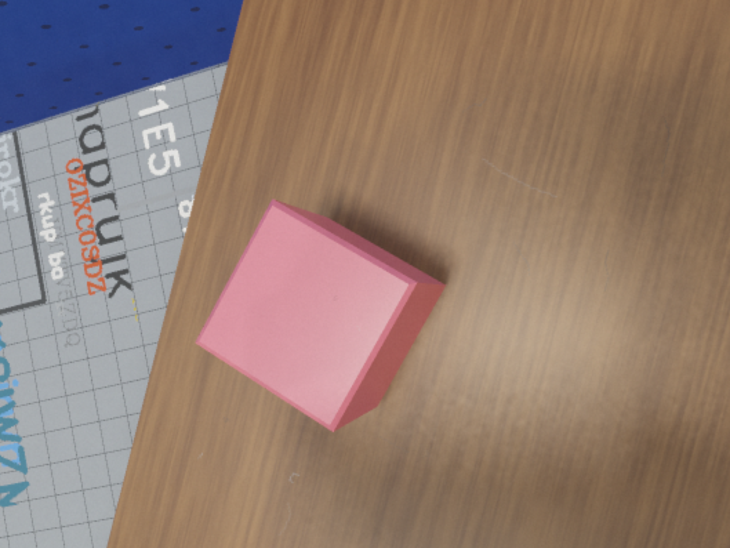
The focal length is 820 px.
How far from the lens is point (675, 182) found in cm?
24.4

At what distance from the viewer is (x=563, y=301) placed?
25.0cm

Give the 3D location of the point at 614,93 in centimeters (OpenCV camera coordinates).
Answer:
(7.6, -5.5, 24.8)

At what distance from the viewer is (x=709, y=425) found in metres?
0.240

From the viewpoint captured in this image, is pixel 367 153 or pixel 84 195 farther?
pixel 84 195

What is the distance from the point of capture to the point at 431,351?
0.260 meters

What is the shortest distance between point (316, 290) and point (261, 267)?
1.7 cm

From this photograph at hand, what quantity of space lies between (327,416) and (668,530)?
0.361 ft

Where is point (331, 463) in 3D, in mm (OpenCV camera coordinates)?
(-11, 62, 266)

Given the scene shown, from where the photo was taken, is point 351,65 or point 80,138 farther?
point 80,138

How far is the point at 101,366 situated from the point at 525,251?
154mm

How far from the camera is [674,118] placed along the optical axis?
0.801 feet

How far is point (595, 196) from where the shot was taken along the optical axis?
249mm

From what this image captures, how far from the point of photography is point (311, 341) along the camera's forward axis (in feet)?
0.698

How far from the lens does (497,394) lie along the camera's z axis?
0.254m

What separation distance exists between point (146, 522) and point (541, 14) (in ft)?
0.699
